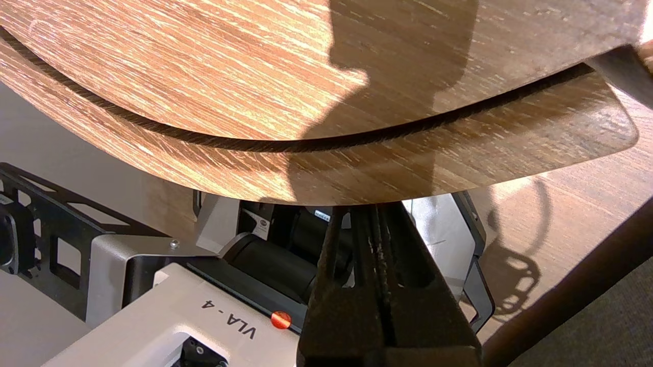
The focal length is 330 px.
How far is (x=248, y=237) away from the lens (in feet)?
1.704

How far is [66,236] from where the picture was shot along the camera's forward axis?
0.406 meters

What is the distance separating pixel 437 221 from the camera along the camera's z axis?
0.512 m

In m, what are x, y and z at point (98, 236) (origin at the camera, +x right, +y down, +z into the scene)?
(-0.276, 0.063, 0.388)

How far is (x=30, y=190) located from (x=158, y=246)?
0.595ft

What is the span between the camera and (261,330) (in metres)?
0.343

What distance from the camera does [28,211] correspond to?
0.425 metres

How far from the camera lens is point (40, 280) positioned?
1.432 ft

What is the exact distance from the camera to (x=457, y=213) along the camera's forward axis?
50.0 cm

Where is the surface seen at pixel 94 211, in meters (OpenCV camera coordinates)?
(-0.308, 0.036, 0.426)

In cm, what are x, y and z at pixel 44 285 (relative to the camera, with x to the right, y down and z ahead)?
(-38.1, 13.6, 43.4)

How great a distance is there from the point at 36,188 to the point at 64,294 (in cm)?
14.1

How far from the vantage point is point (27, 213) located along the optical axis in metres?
0.424

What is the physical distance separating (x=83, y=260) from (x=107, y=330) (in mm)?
168

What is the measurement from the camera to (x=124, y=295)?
14.68 inches
